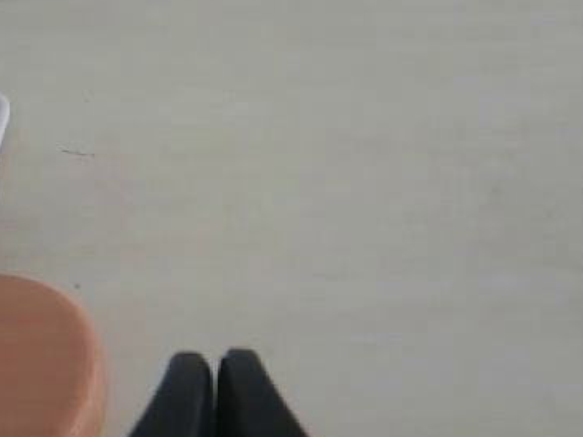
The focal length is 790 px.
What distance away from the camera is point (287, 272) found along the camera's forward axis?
38.0 cm

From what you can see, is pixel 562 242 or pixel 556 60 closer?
pixel 562 242

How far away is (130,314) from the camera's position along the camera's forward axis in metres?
0.360

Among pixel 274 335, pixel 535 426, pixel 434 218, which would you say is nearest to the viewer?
pixel 535 426

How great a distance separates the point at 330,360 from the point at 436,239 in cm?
9.5

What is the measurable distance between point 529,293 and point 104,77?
32.0cm

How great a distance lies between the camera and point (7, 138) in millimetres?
480

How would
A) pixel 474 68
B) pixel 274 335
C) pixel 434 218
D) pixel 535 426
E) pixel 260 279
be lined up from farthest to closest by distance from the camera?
pixel 474 68 → pixel 434 218 → pixel 260 279 → pixel 274 335 → pixel 535 426

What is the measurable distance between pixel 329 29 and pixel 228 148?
166 mm

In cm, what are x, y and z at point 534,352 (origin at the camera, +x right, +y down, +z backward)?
(9.9, 5.5, -33.9)

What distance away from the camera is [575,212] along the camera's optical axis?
0.410 meters

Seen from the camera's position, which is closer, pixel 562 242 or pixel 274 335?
pixel 274 335

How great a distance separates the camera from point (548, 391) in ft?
1.063

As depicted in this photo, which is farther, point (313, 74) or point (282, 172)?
point (313, 74)

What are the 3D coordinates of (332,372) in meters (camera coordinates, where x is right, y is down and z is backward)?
(0.017, 0.064, -0.332)

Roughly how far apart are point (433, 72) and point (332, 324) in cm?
23.6

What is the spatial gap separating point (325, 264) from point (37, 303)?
136 mm

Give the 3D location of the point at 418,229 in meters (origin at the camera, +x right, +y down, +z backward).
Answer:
(0.063, 0.005, -0.403)

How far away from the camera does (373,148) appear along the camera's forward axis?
1.512 feet

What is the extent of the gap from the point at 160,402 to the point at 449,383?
0.811 feet

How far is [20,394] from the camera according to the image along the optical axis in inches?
11.80

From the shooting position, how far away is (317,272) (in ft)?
1.245

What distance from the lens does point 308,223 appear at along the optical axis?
16.08 inches
